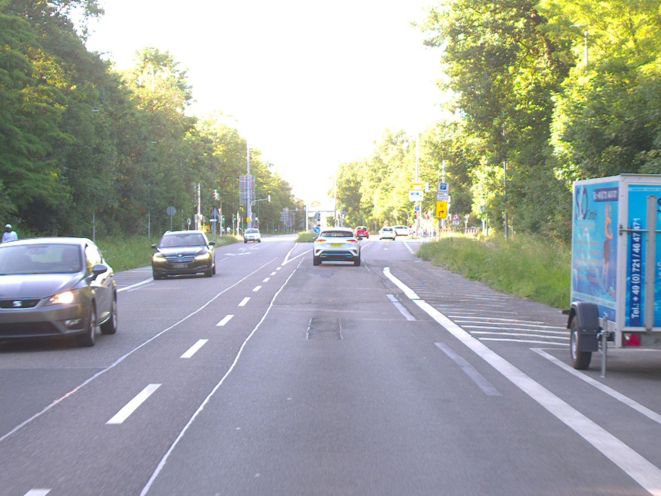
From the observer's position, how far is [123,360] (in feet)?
57.9

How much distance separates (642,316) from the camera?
15.4 meters

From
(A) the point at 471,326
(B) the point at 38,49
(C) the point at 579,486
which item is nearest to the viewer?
(C) the point at 579,486

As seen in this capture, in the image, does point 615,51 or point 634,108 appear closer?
point 634,108

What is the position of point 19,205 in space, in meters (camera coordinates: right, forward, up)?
(-13.68, 67.04, 1.85)

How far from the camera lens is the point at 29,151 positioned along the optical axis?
230ft

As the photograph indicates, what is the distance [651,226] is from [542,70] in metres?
61.7

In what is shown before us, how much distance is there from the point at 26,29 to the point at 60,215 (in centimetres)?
1192

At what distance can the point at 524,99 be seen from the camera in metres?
71.2

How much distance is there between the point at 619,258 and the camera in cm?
1627

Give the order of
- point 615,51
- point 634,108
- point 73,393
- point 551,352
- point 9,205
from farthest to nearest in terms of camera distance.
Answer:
point 9,205
point 615,51
point 634,108
point 551,352
point 73,393

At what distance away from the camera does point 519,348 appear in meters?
19.6

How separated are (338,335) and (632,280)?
6874mm

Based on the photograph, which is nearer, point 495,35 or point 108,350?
point 108,350

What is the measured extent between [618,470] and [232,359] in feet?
27.8

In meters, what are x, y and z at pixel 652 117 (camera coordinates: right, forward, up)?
(9.25, 43.44, 3.71)

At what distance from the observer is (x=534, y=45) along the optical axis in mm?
66074

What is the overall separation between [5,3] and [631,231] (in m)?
58.9

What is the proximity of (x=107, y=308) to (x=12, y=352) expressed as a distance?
146cm

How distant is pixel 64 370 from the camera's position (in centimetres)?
1644

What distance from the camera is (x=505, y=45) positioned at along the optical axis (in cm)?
6604

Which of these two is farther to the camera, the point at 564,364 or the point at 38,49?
the point at 38,49

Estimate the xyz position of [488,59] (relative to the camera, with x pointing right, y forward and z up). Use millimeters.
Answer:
(7255, 69700, 8582)
